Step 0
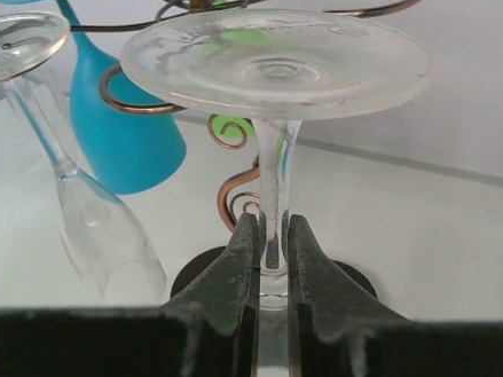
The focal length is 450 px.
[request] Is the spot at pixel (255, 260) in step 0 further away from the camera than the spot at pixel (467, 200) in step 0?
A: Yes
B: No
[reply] B: No
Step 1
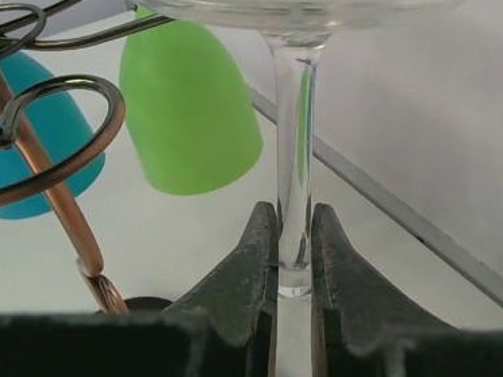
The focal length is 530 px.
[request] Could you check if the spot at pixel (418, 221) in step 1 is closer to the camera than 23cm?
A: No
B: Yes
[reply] A: No
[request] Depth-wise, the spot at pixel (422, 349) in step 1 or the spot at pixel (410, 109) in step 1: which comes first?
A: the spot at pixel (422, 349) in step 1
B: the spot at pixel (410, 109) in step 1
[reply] A: the spot at pixel (422, 349) in step 1
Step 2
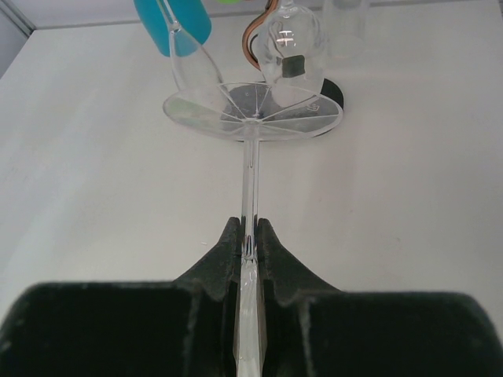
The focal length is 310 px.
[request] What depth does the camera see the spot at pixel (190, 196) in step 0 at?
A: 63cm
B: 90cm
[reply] A: 63cm
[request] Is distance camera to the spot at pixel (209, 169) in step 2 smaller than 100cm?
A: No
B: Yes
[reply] B: Yes
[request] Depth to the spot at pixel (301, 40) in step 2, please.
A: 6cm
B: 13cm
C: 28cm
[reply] C: 28cm
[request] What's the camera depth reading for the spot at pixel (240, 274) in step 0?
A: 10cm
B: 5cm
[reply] A: 10cm
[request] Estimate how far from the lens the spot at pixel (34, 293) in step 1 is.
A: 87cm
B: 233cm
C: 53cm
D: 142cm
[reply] C: 53cm
